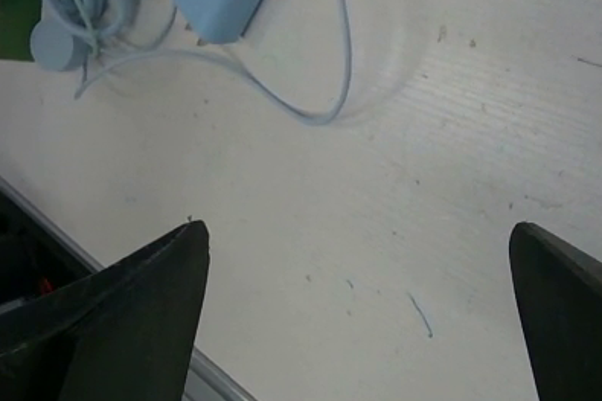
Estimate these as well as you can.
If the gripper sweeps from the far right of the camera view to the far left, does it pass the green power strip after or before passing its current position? after
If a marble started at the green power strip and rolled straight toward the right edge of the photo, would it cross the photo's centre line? yes
